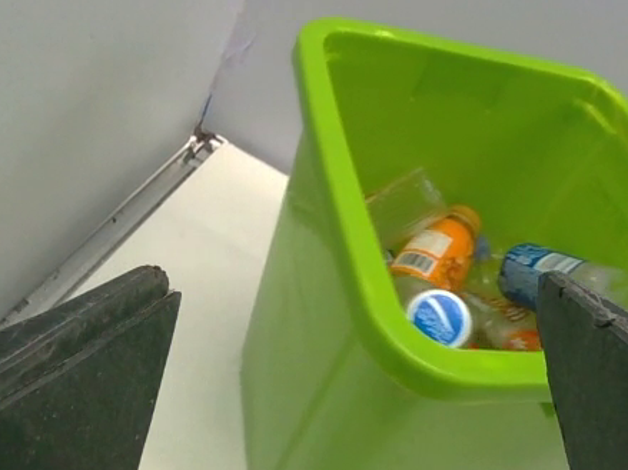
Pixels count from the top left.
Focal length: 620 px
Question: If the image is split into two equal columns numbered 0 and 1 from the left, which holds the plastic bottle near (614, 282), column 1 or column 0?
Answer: column 1

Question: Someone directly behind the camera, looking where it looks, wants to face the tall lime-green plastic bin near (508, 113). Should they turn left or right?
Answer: right

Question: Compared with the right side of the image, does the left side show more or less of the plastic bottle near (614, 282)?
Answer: less

